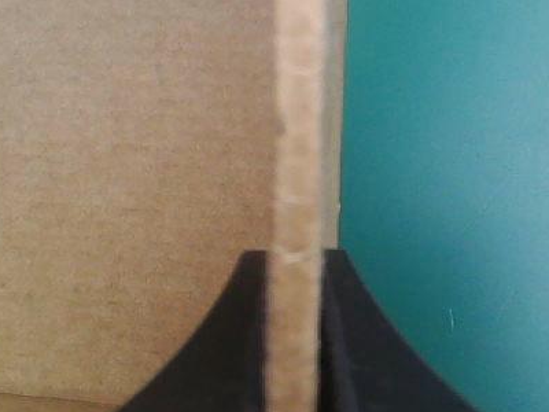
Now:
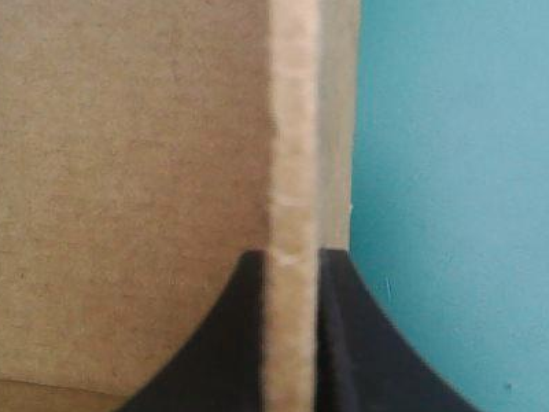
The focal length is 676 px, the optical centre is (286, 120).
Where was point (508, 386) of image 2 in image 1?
out of view
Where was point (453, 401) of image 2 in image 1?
on the gripper
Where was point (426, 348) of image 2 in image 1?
[489, 381]
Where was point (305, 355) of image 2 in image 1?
moved
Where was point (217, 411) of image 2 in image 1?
on the gripper
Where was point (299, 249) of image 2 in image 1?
moved
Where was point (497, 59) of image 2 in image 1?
out of view
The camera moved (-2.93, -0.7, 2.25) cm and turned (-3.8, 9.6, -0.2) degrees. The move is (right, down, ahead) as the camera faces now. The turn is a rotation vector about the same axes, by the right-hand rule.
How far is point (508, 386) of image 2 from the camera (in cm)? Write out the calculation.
In image 1: out of view, so can't triangulate
Depth by eye ≈ 34.8 cm
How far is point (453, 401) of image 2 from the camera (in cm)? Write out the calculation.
In image 1: it moves with the camera, so can't triangulate
Depth by eye ≈ 7.5 cm
